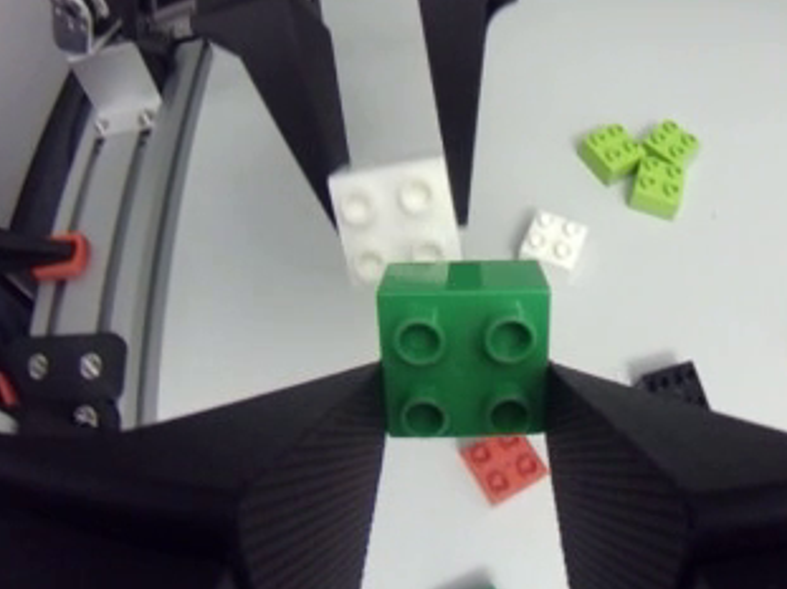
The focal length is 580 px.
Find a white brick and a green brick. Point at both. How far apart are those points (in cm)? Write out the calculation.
White brick: at (390, 221), depth ≈ 14.6 cm
Green brick: at (464, 347), depth ≈ 11.0 cm
Gap in the image plane ≈ 3.1 cm
Depth gap = 14.6 − 11.0 = 3.6 cm
Straight-line distance = √(gap in the image plane² + depth gap²) = √(3.1² + 3.6²) = 4.8 cm
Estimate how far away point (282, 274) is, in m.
0.33
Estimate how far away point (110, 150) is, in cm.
33.8
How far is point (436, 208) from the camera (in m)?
0.15
